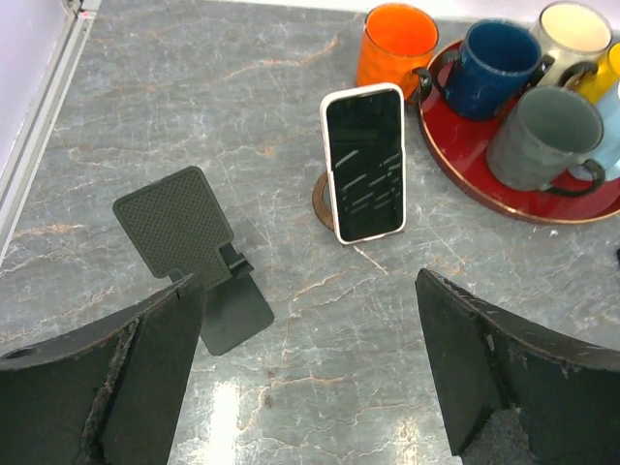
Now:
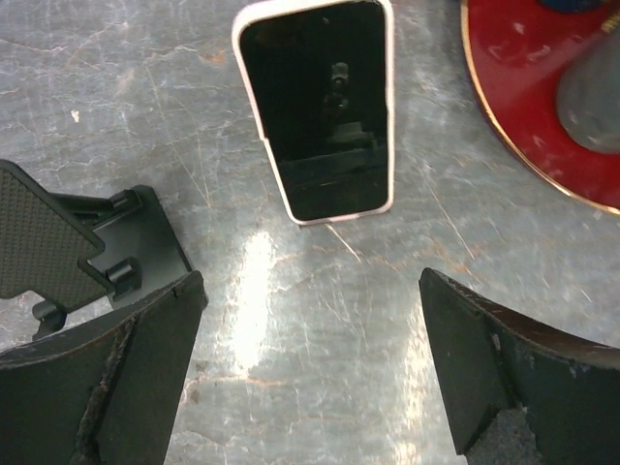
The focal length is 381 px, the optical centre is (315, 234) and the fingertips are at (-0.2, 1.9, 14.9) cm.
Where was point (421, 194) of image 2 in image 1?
[420, 225]
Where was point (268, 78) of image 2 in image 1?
[338, 133]
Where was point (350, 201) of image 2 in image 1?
[379, 222]
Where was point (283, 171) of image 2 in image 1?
[338, 196]
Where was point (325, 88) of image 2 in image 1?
[365, 143]
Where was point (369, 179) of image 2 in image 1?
[391, 204]
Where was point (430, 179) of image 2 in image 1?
[423, 216]
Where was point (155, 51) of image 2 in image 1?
[225, 149]
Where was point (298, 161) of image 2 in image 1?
[348, 189]
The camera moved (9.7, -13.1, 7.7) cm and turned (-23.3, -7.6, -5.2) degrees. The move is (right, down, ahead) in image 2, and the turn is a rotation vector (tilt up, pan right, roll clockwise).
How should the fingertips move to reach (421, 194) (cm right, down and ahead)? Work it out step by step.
Same point in image 1: (420, 225)
Lens distortion: small
Without the rotation = (420, 225) rotated by (23.3, 7.6, 5.2) degrees = (499, 68)
Parallax in y = 68 - 194 = -126 px
Pixels from centre = 68 - 234 = -166 px
Depth = (focal length · move down - pixels from centre · move ahead) / parallax = (381 · (-13.1) - (-166) · 7.7) / (-126) = (-4991.1 - (-1278.2)) / (-126) = -3712.9 / (-126) = 29.5 cm
Right of the camera = (x - centre x) · depth / focal length = (421 - 315) · 29.5 / 381 = 8.2 cm
Down from the camera = (y - centre y) · depth / focal length = (194 - 234) · 29.5 / 381 = -3.1 cm
Offset = (right, down, depth) - fingertips = (8.2, -3.1, 29.5) - (-0.2, 1.9, 14.9) = (8.4, -5.0, 14.6) cm
Is that point where the fingertips would close? no
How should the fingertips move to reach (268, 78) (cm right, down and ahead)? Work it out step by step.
Same point in image 1: (338, 133)
Lens distortion: small
Without the rotation = (338, 133) rotated by (23.3, 7.6, 5.2) degrees = (421, -64)
Parallax in x = 421 - 268 = 153 px
Pixels from centre = 421 - 315 = 106 px
Depth = (focal length · move right - pixels from centre · move ahead) / parallax = (381 · 9.7 - 106 · 7.7) / 153 = (3695.7 - 816.2) / 153 = 2879.5 / 153 = 18.8 cm
Right of the camera = (x - centre x) · depth / focal length = (268 - 315) · 18.8 / 381 = -2.3 cm
Down from the camera = (y - centre y) · depth / focal length = (78 - 234) · 18.8 / 381 = -7.7 cm
Offset = (right, down, depth) - fingertips = (-2.3, -7.7, 18.8) - (-0.2, 1.9, 14.9) = (-2.1, -9.6, 3.9) cm
Is that point where the fingertips would close? no
